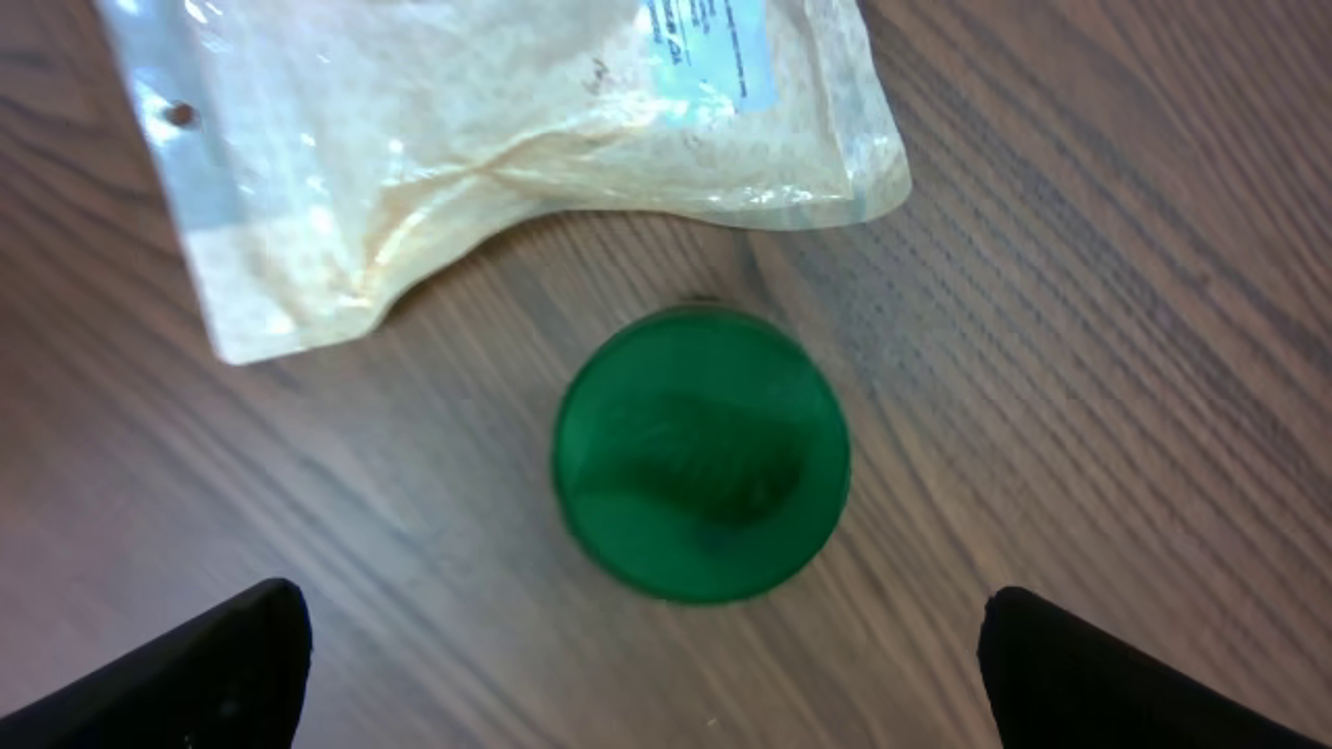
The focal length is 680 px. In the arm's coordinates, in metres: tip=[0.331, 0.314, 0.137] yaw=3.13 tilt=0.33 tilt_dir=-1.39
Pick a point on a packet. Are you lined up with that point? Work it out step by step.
Packet: pixel (371, 127)
Where the gripper would land: (676, 506)
Offset right in the picture ≈ -0.096 m
Offset up in the picture ≈ 0.096 m
Picture right, in the arm's axes = (cos(yaw), sin(yaw)) = (cos(3.13), sin(3.13)) = (-1.000, 0.012)
Picture up, in the arm's axes = (-sin(yaw), cos(yaw)) = (-0.012, -1.000)
Move = offset right × picture right + offset up × picture up = -0.096 × (-1.000, 0.012) + 0.096 × (-0.012, -1.000) = (0.095, -0.097) m
New position = tip + move = (0.331, 0.314) + (0.095, -0.097) = (0.426, 0.217) m
Length of the move = √(0.095² + (-0.097)²) = 0.136 m
Lined up (within 0.02 m)? 0.136 ≥ 0.02, so no
